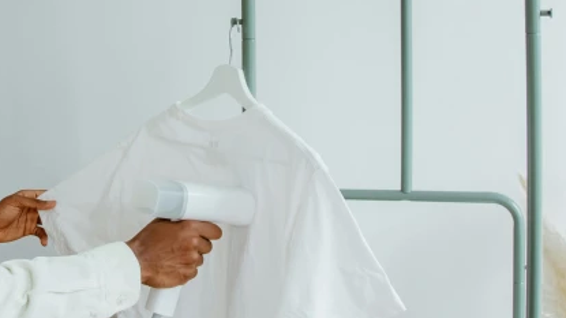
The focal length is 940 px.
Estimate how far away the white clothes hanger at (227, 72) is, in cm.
141.1
